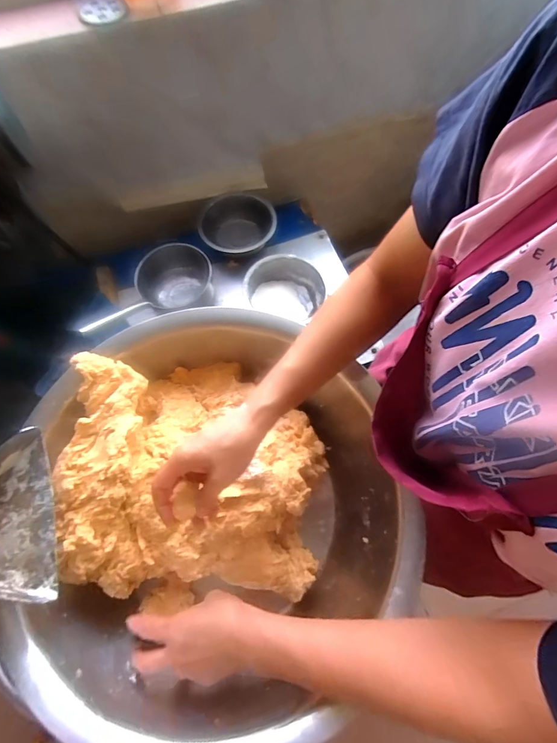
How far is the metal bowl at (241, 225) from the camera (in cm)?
96.1
